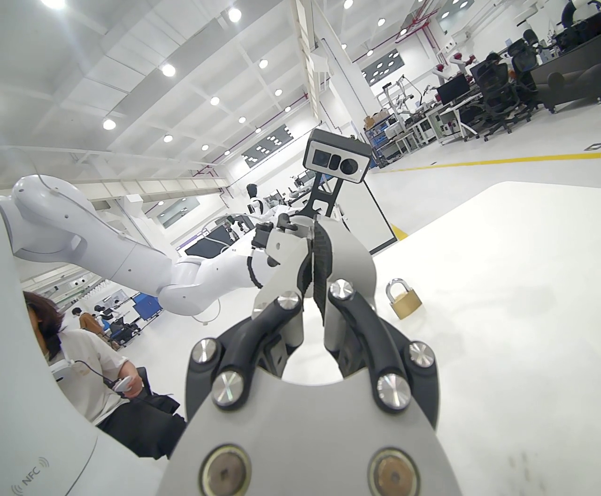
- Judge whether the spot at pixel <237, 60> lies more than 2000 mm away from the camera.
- yes
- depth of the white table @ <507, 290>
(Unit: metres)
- 0.287 m
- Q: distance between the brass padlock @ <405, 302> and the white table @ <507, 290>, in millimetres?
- 133 mm
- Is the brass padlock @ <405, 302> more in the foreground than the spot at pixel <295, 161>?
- yes
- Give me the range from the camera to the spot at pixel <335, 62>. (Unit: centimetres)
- 550.9 cm
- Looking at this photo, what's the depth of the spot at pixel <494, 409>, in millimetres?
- 187 mm
